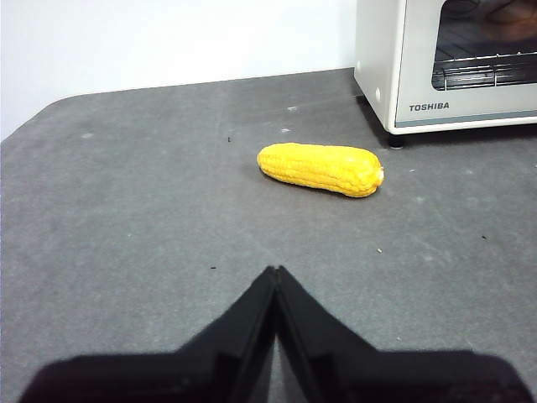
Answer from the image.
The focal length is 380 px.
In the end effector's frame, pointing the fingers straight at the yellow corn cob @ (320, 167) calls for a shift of 4.2 centimetres to the right and 2.3 centimetres down.
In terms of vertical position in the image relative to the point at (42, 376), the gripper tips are further up.
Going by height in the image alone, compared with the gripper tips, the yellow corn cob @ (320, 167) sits higher.
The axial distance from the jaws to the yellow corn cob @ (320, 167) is 24.1 centimetres.
